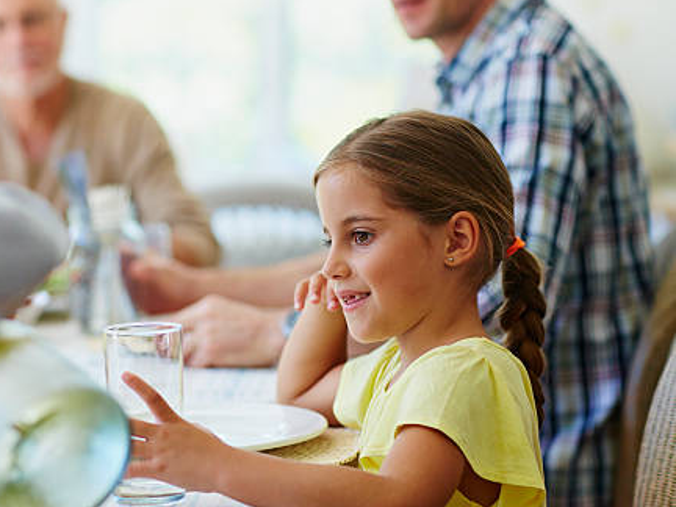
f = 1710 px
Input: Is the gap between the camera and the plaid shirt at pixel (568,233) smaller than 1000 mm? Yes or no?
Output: No.
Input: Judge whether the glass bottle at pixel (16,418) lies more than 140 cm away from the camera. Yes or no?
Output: No.
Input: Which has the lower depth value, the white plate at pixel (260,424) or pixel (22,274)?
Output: Pixel (22,274) is in front.
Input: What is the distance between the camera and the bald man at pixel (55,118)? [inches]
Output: The depth is 124.1 in.
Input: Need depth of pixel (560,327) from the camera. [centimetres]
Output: It's 210.7 cm away.
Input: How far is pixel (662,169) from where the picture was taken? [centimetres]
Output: It's 433.4 cm away.
